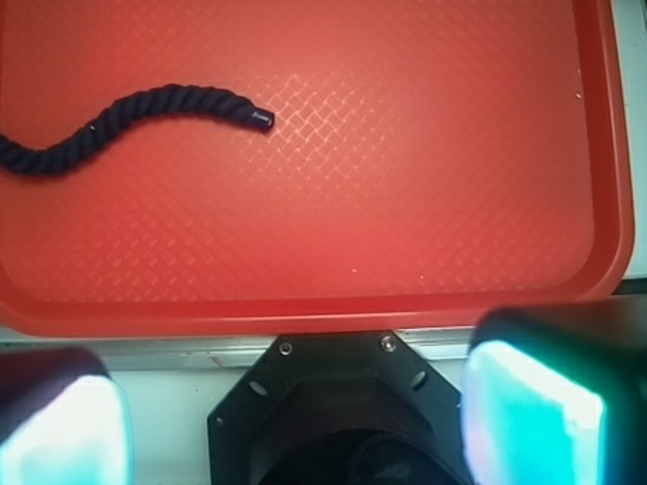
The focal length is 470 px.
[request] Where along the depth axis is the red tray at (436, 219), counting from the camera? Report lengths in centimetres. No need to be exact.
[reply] approximately 29 centimetres
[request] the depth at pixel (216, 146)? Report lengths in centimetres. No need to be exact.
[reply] approximately 28 centimetres
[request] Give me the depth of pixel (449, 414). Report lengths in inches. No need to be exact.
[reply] approximately 11 inches
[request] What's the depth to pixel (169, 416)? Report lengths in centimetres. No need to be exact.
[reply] approximately 29 centimetres
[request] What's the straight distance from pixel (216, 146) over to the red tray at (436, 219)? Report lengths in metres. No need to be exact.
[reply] approximately 0.14 metres
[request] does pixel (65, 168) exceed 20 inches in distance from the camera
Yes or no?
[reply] no
